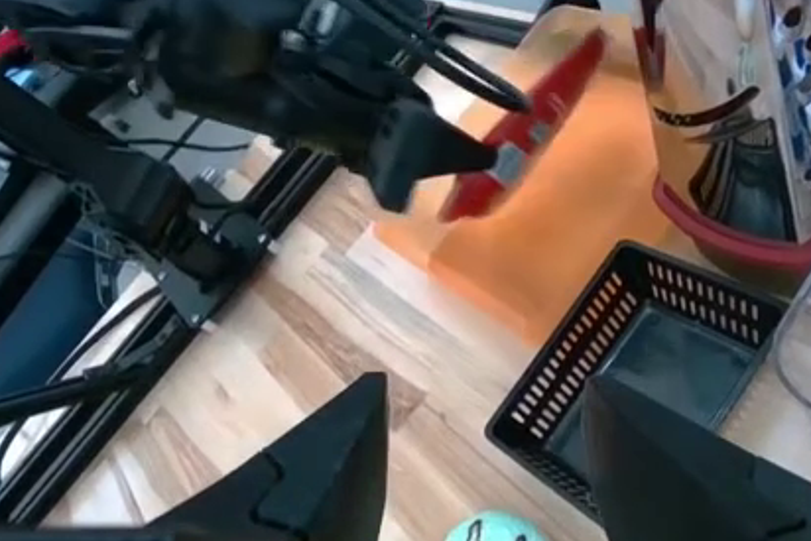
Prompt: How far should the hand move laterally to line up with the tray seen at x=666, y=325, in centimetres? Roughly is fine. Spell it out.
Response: Fifteen centimetres to the right

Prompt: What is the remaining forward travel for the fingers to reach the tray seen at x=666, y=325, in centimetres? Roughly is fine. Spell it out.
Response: Thirty centimetres

